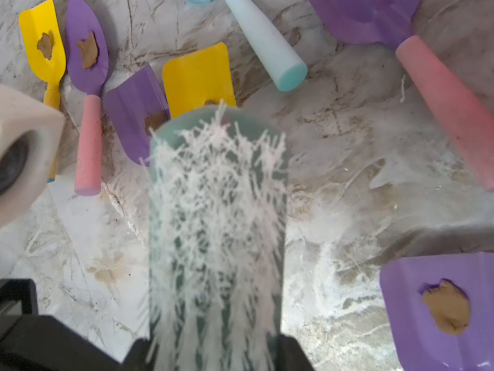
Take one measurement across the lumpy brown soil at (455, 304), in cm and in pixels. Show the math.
True span ≈ 2.2 cm
Edge pixels: (434, 318), (467, 297)
Apparent span = √((467 - 434)² + (318 - 297)²) = 39 px
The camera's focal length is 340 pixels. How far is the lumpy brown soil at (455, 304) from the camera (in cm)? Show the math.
Distance = focal length · true span / apparent span = 340 · 2.2 / 39 = 19.2 cm
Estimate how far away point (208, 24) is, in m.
0.322
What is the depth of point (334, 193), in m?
0.259
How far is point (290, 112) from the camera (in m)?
0.279
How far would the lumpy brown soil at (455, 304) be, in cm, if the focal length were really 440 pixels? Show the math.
Distance = focal length · true span / apparent span = 440 · 2.2 / 39 = 24.8 cm
